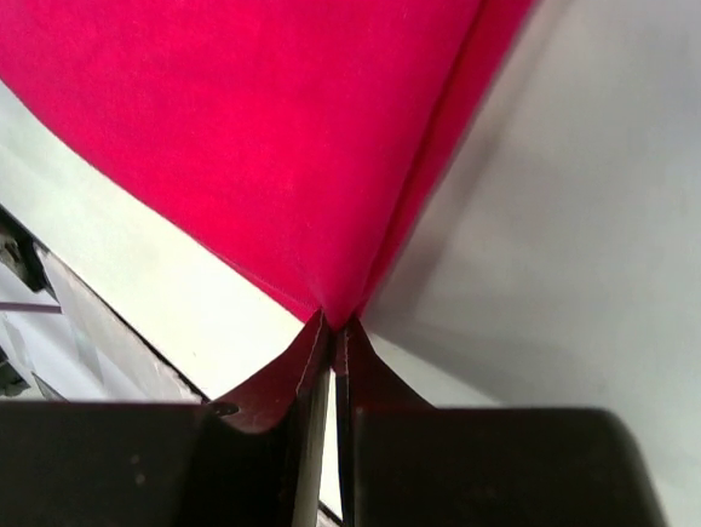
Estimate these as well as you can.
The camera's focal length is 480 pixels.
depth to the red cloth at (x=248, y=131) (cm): 11.2
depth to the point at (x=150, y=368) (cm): 31.3
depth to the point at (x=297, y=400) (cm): 8.1
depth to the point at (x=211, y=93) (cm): 11.4
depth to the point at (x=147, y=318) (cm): 27.5
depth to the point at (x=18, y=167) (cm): 27.6
